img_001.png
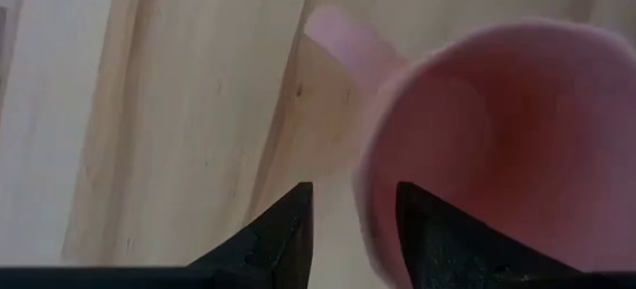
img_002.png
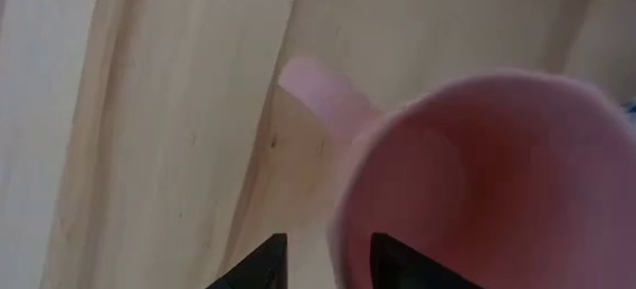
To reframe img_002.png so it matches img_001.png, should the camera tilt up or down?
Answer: Down
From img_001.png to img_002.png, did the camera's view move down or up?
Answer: Up
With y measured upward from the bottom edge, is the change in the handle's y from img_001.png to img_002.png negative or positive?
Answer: Negative
